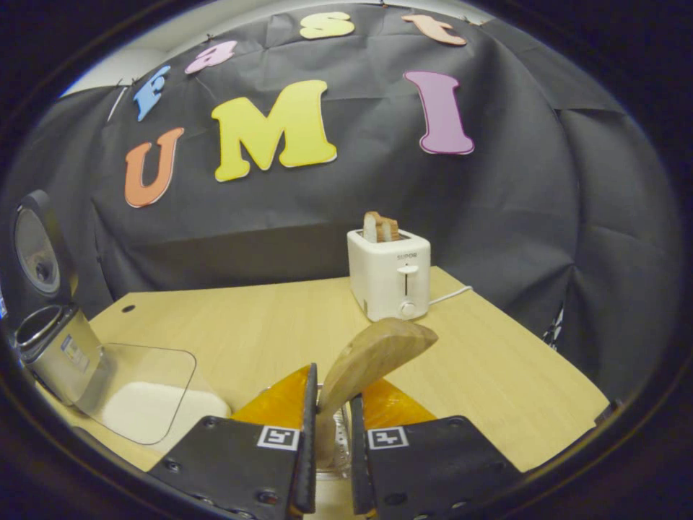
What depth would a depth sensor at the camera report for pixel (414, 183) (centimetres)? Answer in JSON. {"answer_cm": 54.0}
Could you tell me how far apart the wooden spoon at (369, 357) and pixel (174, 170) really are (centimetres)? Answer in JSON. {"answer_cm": 83.3}
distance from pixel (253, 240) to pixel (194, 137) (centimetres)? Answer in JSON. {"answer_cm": 46.3}
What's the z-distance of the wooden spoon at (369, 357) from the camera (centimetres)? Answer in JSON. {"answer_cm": 8.4}
